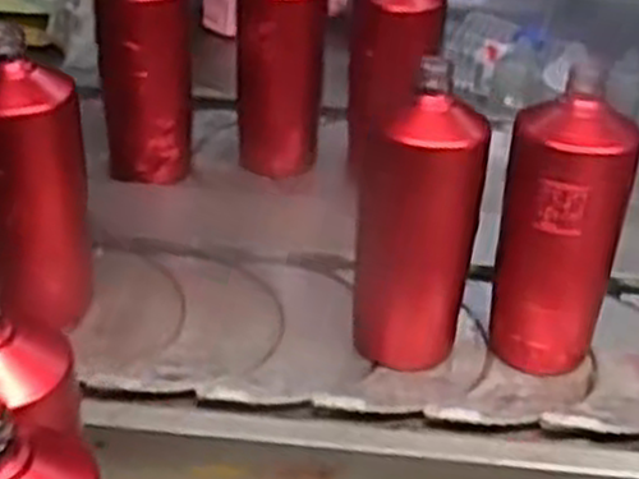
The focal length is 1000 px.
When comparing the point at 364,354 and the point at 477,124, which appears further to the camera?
the point at 364,354

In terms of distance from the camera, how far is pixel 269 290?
0.803 m

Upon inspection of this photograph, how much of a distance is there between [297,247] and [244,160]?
141 millimetres

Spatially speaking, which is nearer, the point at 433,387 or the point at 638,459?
the point at 638,459

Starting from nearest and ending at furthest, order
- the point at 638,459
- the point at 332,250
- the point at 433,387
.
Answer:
the point at 638,459 → the point at 433,387 → the point at 332,250

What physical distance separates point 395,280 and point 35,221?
26.0 centimetres

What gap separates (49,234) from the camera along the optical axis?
73.0cm

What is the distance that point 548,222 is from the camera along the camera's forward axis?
0.649 meters

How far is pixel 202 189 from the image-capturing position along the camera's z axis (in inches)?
37.85

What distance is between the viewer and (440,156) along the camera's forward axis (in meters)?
0.651

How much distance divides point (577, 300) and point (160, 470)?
12.08 inches

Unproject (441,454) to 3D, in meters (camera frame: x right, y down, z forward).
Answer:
(0.079, 0.139, 0.640)

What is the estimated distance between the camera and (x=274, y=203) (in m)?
0.936

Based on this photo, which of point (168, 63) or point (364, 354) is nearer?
point (364, 354)

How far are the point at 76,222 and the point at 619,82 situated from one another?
2.060 ft

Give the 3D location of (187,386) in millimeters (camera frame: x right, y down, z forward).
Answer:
(-91, 101, 683)

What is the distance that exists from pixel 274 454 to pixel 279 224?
30.5 cm

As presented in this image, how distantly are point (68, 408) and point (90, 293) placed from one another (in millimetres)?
315

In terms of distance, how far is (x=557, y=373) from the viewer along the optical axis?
71.2 centimetres

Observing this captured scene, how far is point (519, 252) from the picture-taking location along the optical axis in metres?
0.690

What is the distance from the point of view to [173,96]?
914mm

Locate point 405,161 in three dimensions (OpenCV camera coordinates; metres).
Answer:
(0.057, -0.051, 0.657)

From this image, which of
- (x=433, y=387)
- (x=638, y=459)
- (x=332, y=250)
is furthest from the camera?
(x=332, y=250)
